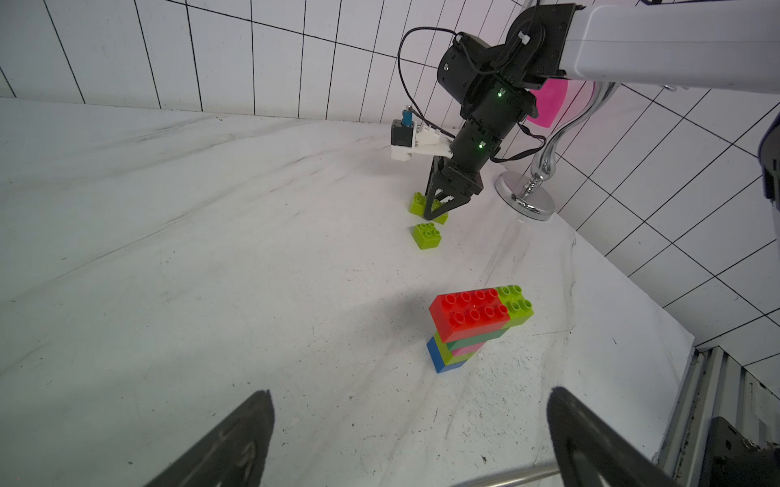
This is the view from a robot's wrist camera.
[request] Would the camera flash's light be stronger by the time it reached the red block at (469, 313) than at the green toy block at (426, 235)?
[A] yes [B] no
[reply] A
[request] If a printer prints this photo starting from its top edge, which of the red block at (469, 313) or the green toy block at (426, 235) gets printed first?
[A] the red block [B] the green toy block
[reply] B
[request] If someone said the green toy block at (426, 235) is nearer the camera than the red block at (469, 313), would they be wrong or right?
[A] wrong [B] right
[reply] A
